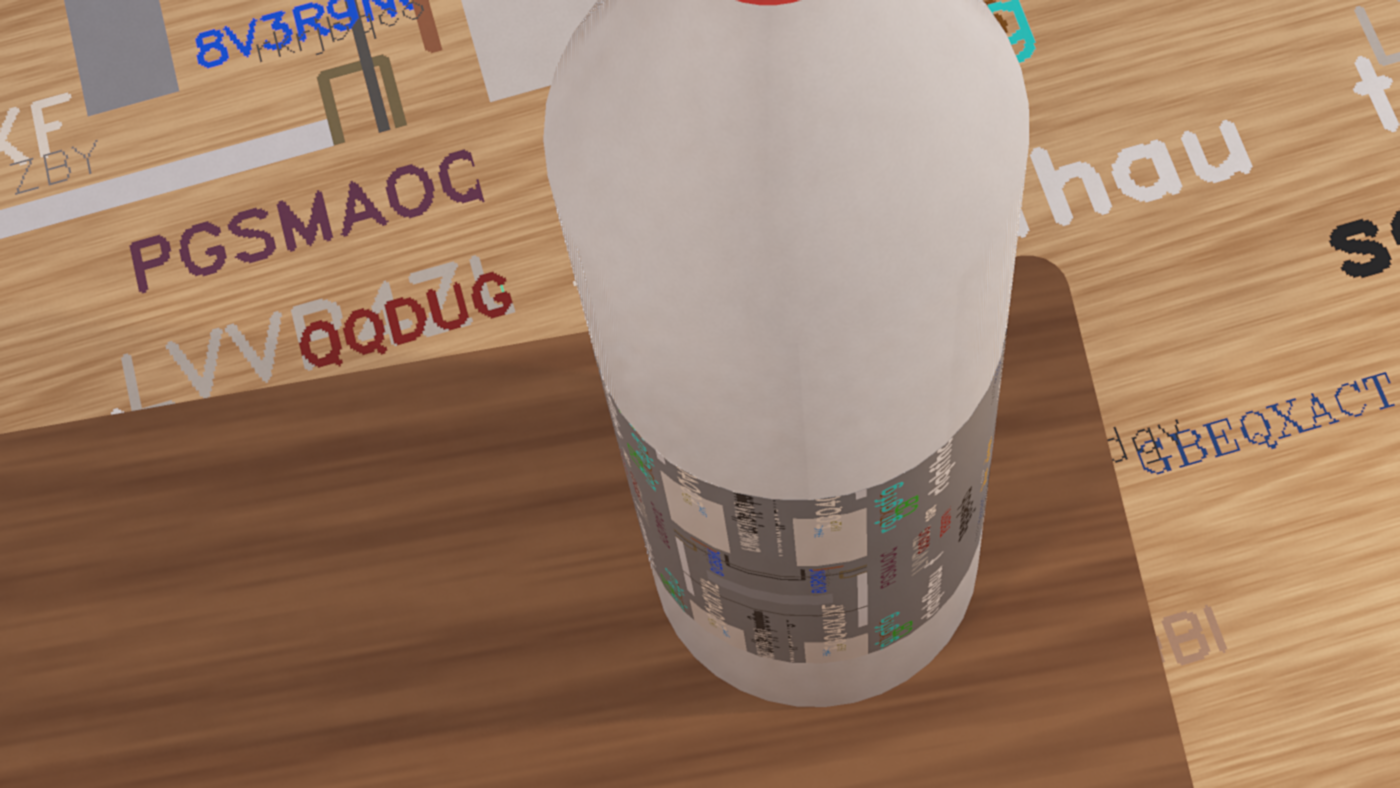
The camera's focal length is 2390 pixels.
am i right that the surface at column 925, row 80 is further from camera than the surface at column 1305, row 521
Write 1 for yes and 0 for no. 0
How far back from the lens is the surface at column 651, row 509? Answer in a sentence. Its depth is about 21.3 in.
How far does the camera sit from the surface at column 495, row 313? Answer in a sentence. I'd estimate 26.8 in.
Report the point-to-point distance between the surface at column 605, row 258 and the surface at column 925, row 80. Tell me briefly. Looks like 2.6 in.
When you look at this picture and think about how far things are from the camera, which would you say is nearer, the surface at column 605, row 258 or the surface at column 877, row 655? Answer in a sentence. The surface at column 605, row 258 is closest.
